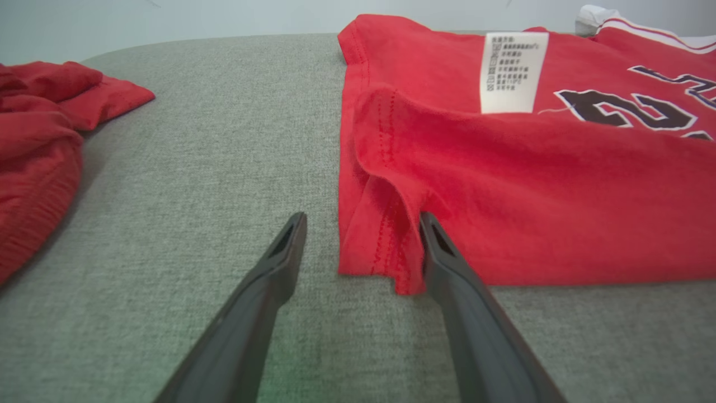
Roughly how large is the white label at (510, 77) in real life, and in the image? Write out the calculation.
Physical size ≈ 3.0 cm
Edge pixels: (506, 112), (517, 32)
Size in the image = √((517 − 506)² + (112 − 32)²) = 81 px
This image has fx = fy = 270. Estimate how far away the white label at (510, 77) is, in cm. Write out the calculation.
Depth = focal length × physical size ÷ size in the image = 270 × 3.0 ÷ 81 = 10.0 cm
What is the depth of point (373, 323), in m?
0.089
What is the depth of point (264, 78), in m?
0.193
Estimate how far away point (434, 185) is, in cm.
10.9
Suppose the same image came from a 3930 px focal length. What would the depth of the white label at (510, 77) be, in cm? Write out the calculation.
Depth = focal length × physical size ÷ size in the image = 3930 × 3.0 ÷ 81 = 145.6 cm
